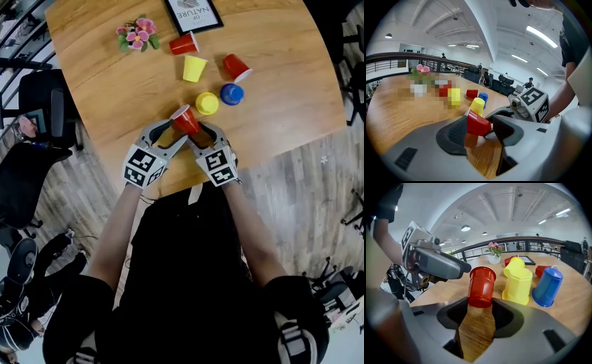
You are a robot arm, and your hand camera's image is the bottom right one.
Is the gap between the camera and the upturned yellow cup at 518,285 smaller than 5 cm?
No.
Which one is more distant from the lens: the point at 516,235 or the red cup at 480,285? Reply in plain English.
The point at 516,235 lies farther out.
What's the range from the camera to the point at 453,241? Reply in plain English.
Estimated at 471.1 cm.
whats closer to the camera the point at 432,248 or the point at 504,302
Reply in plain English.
The closer one is the point at 504,302.
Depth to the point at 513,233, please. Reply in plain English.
Around 414.5 cm.
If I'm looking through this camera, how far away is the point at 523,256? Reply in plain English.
The point at 523,256 sits about 40.9 cm away.
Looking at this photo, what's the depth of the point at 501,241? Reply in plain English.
I'd estimate 74.2 cm.
